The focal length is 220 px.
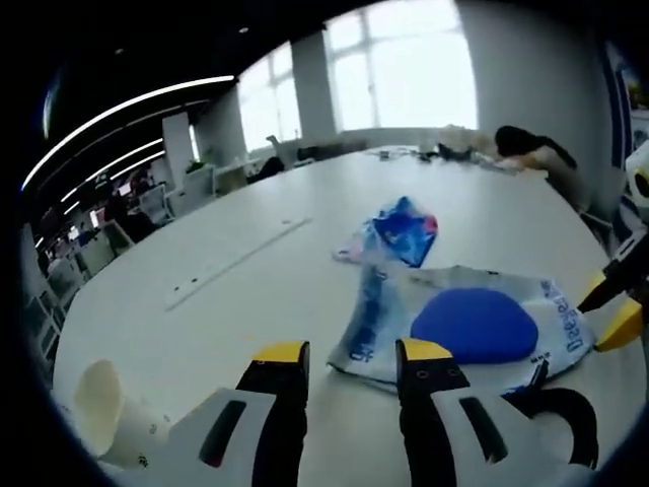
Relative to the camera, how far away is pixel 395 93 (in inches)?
72.62

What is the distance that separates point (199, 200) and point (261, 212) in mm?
1919

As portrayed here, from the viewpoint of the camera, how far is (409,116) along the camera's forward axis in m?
1.906

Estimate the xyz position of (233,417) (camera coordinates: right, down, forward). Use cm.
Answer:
(-3.5, 5.2, 4.5)

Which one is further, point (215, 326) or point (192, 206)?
point (192, 206)

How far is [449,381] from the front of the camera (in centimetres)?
6.6

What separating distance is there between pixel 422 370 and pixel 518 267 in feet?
0.708

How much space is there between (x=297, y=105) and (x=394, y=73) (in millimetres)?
1513

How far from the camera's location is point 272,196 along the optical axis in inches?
23.01

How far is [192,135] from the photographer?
3.793 meters

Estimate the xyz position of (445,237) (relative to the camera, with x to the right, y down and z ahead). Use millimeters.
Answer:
(138, -16, 275)

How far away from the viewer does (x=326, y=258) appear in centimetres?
26.8

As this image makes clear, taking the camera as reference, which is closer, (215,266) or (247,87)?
(215,266)

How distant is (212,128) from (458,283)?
5853 mm

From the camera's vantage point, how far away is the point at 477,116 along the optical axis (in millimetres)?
1433

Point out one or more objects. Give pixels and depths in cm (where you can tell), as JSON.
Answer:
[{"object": "paper cup", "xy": [96, 407]}, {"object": "white bench", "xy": [254, 274], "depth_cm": 25.6}, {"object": "big bag", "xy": [380, 320], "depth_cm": 15.8}]

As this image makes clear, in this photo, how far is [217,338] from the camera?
16.8 centimetres

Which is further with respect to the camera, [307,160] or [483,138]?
[307,160]
